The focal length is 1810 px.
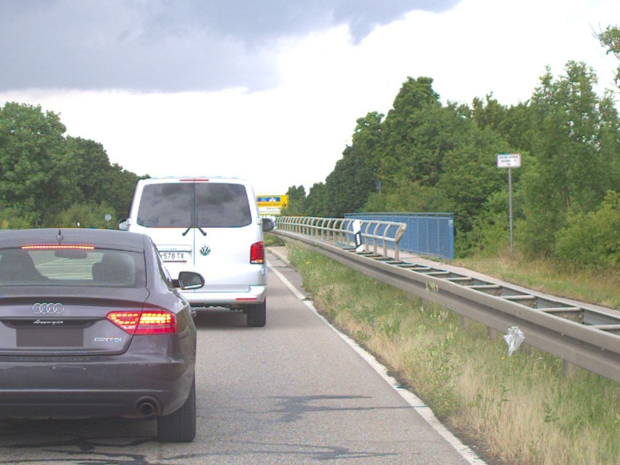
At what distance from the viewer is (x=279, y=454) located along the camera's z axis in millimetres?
11378

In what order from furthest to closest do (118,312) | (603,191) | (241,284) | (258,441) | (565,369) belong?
(603,191), (241,284), (565,369), (258,441), (118,312)

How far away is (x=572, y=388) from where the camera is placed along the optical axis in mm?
13458

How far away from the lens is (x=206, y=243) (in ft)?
74.4

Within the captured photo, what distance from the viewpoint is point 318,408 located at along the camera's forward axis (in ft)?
46.4

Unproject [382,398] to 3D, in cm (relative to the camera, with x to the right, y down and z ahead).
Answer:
(59, 134, 1477)

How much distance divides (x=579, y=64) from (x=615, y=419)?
31747 mm

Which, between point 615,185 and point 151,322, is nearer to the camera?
point 151,322

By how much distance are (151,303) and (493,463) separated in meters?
2.30

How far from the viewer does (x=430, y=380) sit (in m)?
15.6

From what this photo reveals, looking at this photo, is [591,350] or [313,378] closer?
[591,350]

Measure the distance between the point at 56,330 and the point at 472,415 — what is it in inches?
134

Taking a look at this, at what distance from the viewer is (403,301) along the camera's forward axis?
943 inches

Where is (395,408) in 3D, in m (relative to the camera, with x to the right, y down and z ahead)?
(0.66, 1.35, 13.97)

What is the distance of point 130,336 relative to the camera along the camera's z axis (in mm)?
10886

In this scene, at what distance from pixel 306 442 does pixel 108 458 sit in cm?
149

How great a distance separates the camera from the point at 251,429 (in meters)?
12.7

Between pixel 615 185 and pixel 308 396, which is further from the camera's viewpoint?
pixel 615 185

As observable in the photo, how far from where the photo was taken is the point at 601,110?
136ft

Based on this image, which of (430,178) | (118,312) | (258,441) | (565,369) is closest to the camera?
(118,312)

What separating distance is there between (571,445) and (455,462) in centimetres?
93

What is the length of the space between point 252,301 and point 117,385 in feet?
38.2

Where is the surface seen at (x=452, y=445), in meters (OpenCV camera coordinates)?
(0.93, 1.39, 11.88)
